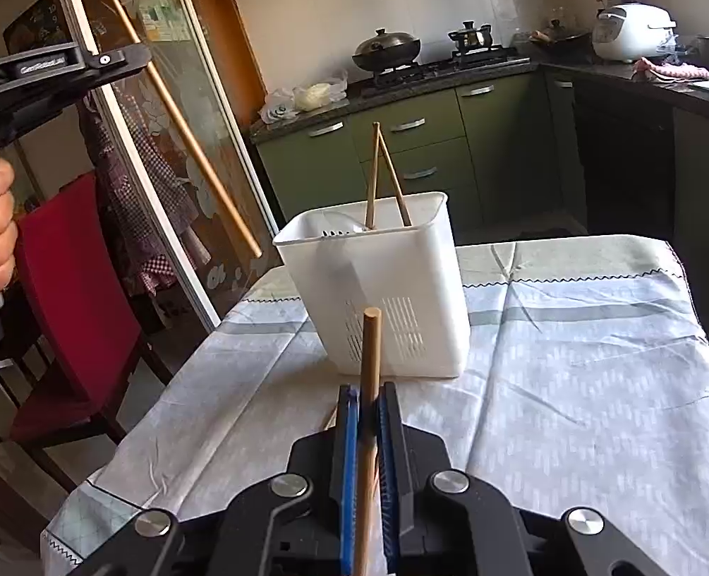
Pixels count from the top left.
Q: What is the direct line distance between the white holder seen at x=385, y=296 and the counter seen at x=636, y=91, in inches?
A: 42.4 in or so.
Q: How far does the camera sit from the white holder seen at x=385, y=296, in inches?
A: It's about 14.0 in away.
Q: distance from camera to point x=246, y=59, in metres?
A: 1.987 m.
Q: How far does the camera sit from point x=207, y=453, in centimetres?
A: Estimated at 39.9 cm.
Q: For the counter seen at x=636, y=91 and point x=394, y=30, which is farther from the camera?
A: That would be point x=394, y=30.
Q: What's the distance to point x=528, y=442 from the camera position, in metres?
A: I'd estimate 0.303 m.
